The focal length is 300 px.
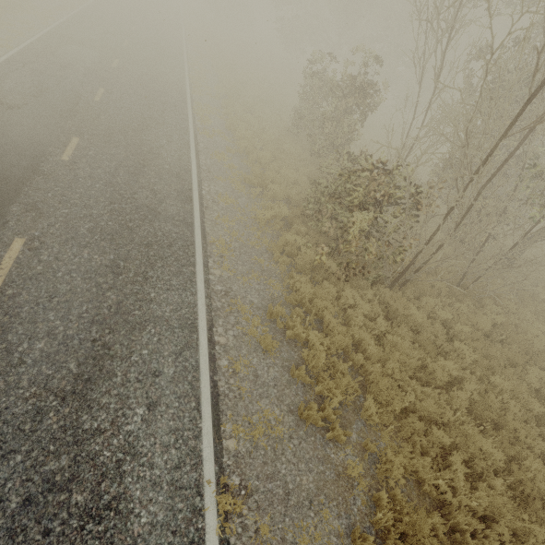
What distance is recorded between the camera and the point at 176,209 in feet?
28.5

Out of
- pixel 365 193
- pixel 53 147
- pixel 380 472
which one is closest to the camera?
pixel 380 472

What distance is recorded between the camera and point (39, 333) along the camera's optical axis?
16.6 feet

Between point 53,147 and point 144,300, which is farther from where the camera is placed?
point 53,147

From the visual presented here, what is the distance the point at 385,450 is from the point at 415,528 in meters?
1.25

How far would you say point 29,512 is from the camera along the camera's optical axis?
3591 mm

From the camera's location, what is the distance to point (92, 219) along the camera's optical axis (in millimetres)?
7303

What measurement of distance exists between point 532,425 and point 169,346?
891 cm

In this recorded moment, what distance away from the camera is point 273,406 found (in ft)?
18.5

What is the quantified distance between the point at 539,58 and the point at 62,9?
93.2ft

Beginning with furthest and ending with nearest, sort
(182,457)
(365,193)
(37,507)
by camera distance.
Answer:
(365,193), (182,457), (37,507)

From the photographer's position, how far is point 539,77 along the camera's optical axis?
7098 mm

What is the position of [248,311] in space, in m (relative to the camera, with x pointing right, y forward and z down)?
(-0.57, 7.09, 0.93)

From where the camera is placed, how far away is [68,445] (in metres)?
4.14

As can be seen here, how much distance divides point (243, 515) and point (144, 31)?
97.6 feet

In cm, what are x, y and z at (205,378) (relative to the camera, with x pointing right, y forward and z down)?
(-124, 547, 196)

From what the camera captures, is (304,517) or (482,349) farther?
(482,349)

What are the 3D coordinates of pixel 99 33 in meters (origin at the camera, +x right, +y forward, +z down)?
(-10.65, 18.55, -14.71)

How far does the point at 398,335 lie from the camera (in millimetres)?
7901

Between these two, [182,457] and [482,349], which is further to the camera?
[482,349]

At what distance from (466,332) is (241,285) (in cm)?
681

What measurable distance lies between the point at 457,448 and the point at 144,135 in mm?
13429

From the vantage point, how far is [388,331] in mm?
7828
